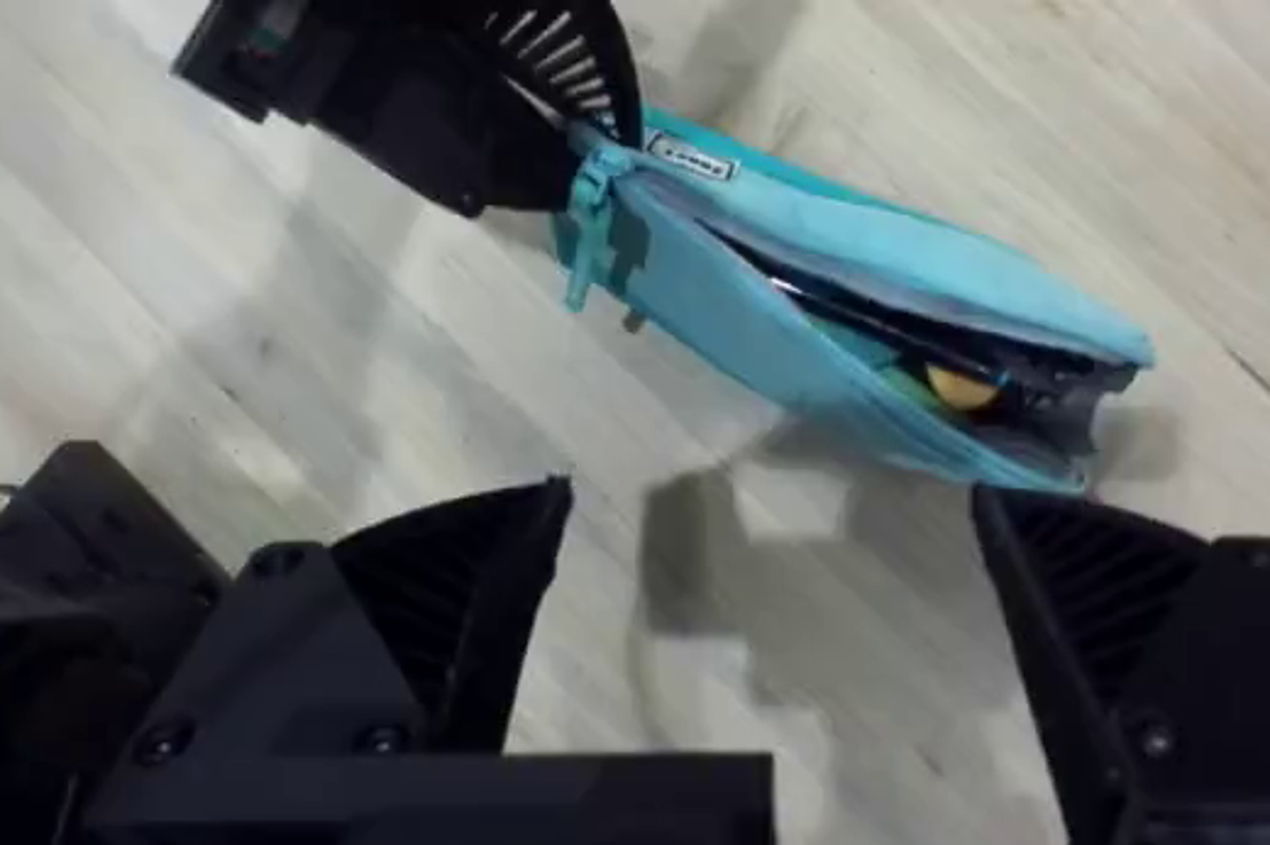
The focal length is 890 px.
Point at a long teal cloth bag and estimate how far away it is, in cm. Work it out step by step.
Position in the image: (694, 211)
Opposite edges: (570, 206), (1093, 410)
Size in pixels = sqrt((1093 - 570)**2 + (410 - 206)**2) = 561 px
True size ~ 19.4 cm
Distance = focal length * true size / size in pixels = 890 * 19.4 / 561 = 30.8 cm
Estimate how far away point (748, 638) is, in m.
0.39
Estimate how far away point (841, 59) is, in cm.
38.6
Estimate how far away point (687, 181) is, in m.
0.29
